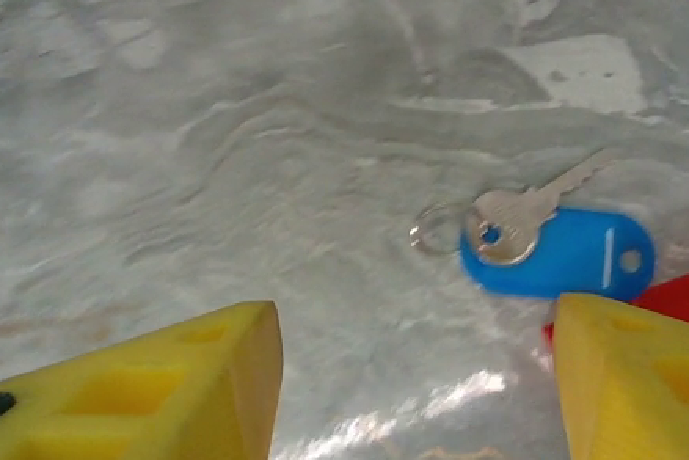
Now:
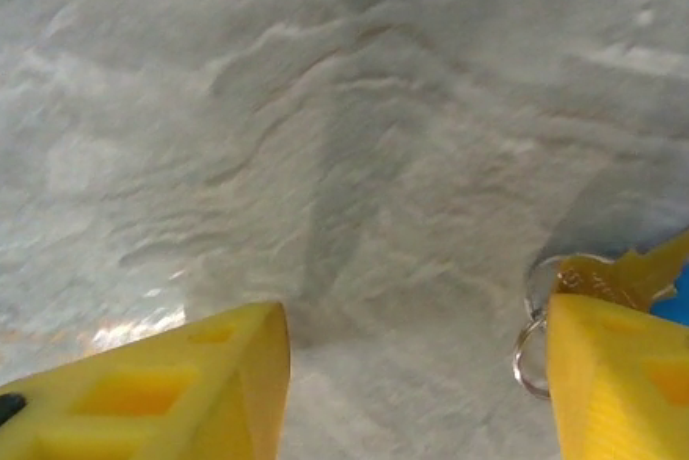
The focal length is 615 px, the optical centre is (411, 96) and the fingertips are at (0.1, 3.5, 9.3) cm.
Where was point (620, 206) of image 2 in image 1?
[434, 195]
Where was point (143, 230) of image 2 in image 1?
[139, 237]
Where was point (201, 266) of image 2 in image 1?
[176, 260]
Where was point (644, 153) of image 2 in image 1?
[442, 159]
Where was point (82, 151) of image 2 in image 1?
[102, 189]
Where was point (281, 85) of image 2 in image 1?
[222, 137]
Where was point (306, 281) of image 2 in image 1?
[243, 264]
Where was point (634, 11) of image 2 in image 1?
[421, 76]
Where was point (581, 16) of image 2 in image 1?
[391, 82]
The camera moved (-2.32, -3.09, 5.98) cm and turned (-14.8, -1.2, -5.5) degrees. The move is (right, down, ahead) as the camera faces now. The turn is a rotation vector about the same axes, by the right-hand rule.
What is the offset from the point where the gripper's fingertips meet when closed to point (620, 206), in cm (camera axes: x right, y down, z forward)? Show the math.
Same point in image 1: (434, 195)
Lens distortion: small
Without the rotation = (434, 195) rotated by (14.8, 1.2, 5.5) degrees = (445, 38)
Disparity in x = 445 − 620 = -175 px
Pixels from centre = 445 − 411 = 34 px
Depth = (focal length × move right − pixels from centre × move ahead) / disparity = (615 × (-2.32) − 34 × 5.98) / (-175) = (-1426.8 − 203.32) / (-175) = -1630.12 / (-175) = 9.3 cm
Right of the camera = (x − centre x) × depth / focal length = (620 − 411) × 9.3 / 615 = 3.2 cm
Down from the camera = (y − centre y) × depth / focal length = (206 − 96) × 9.3 / 615 = 1.7 cm
From the fingertips = (right, down, depth) − fingertips = (3.2, 1.7, 9.3) − (0.1, 3.5, 9.3) = (3.1, -1.8, 0.0) cm
Between the fingers? maybe
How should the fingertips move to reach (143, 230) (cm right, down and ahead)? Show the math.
Same point in image 1: (139, 237)
Lens distortion: small
Without the rotation = (139, 237) rotated by (14.8, 1.2, 5.5) degrees = (155, 50)
Disparity in y = 50 − 230 = -180 px
Pixels from centre = 50 − 96 = -46 px
Depth = (focal length × move down − pixels from centre × move ahead) / disparity = (615 × (-3.09) − (-46) × 5.98) / (-180) = (-1900.35 − (-275.08)) / (-180) = -1625.27 / (-180) = 9.0 cm
Right of the camera = (x − centre x) × depth / focal length = (143 − 411) × 9.0 / 615 = -3.9 cm
Down from the camera = (y − centre y) × depth / focal length = (230 − 96) × 9.0 / 615 = 2.0 cm
From the fingertips = (right, down, depth) − fingertips = (-3.9, 2.0, 9.0) − (0.1, 3.5, 9.3) = (-4.0, -1.5, -0.3) cm
Between the fingers? maybe
